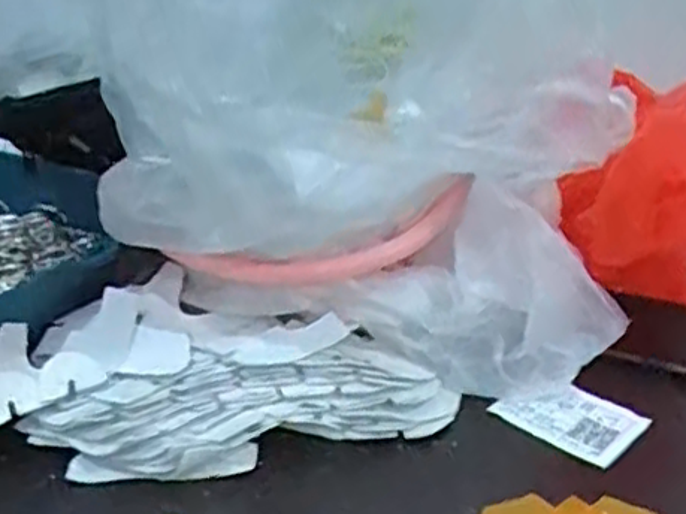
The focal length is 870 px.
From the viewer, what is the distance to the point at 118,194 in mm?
537

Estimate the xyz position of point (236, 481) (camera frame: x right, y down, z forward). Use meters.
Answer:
(-0.058, 0.123, 0.478)

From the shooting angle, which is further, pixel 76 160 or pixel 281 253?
pixel 76 160

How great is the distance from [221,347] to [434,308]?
0.435 ft

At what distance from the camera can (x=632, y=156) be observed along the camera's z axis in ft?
1.679

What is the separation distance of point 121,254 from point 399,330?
0.181 meters

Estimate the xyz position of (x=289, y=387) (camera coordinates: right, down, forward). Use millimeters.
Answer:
(-31, 77, 512)

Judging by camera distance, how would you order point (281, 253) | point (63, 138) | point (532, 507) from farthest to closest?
point (63, 138)
point (281, 253)
point (532, 507)

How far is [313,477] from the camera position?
48.0 cm

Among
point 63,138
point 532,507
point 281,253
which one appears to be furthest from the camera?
point 63,138

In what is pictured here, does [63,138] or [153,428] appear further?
[63,138]

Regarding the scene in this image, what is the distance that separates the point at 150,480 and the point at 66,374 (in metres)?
0.087

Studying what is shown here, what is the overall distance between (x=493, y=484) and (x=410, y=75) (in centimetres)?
25.8

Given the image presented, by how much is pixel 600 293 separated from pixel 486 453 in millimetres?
131

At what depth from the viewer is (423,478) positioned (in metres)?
0.479

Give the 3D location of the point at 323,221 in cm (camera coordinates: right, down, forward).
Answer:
(-1.1, -2.0, 48.6)

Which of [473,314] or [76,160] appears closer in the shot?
[473,314]

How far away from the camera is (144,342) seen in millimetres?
522

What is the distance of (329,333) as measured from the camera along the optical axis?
1.754 ft

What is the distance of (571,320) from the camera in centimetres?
54.8

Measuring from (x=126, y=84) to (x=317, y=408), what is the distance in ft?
0.687

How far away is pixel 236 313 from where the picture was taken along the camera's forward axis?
21.52 inches

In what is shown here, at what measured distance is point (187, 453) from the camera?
1.549ft
